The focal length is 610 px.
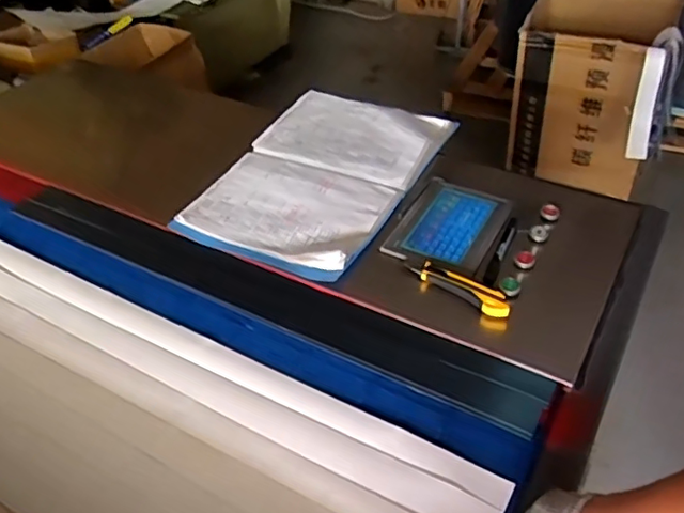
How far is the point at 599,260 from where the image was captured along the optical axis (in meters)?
0.88

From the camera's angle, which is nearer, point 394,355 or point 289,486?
point 289,486

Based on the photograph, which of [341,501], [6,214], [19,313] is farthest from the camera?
[6,214]

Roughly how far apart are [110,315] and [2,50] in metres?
1.55

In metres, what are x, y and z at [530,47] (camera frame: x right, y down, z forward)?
(0.561, -0.621, 1.803)

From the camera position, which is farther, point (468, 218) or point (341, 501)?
point (468, 218)

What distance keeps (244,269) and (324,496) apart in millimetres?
372

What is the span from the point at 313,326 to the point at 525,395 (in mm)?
280

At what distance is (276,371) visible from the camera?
2.514ft

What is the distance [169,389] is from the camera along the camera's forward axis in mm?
759

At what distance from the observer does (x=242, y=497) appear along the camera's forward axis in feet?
2.13

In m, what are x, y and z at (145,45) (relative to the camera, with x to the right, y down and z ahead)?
(-0.716, -0.772, 2.275)

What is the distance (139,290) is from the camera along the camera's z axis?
0.89m

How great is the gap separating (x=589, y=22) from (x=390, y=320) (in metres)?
1.65

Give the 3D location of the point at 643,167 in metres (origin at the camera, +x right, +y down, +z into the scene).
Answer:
(0.997, -0.295, 1.987)

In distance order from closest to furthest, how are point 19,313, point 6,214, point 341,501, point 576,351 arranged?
point 341,501
point 576,351
point 19,313
point 6,214

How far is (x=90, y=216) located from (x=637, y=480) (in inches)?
50.27

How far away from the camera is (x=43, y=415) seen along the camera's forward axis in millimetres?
738

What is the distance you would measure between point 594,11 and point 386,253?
1535 mm

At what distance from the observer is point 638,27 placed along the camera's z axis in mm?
1950

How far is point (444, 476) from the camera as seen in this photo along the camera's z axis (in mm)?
646

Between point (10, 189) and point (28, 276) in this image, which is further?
point (10, 189)

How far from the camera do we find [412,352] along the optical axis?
2.546ft
